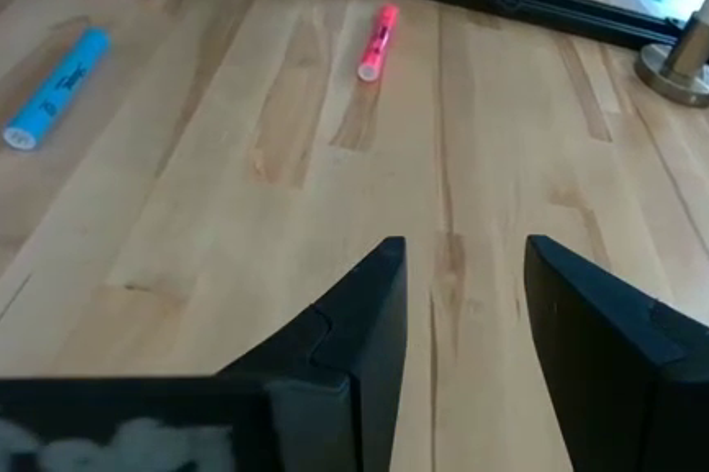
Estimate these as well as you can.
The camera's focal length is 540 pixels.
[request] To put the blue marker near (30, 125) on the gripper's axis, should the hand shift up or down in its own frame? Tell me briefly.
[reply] The gripper should go down.
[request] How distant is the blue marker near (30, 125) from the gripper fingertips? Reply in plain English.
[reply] Straight-line range from the fingertips to the blue marker: 12.7 inches.
